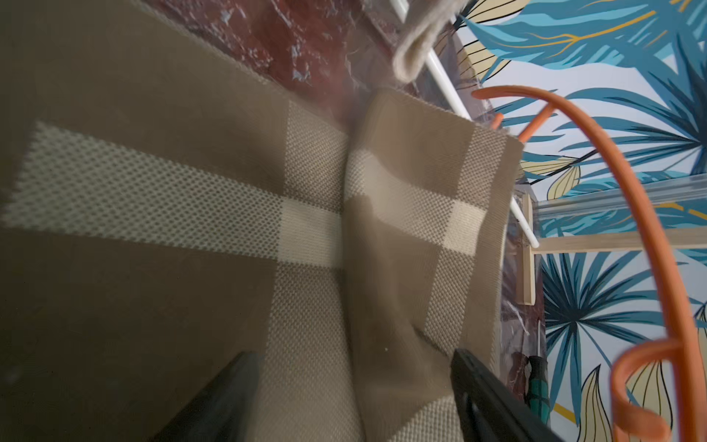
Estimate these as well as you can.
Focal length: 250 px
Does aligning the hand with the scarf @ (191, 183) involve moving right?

no

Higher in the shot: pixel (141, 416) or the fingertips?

the fingertips

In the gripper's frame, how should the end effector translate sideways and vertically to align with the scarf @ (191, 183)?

6.8 cm to the left; 5.4 cm up

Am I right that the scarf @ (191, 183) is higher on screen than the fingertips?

yes

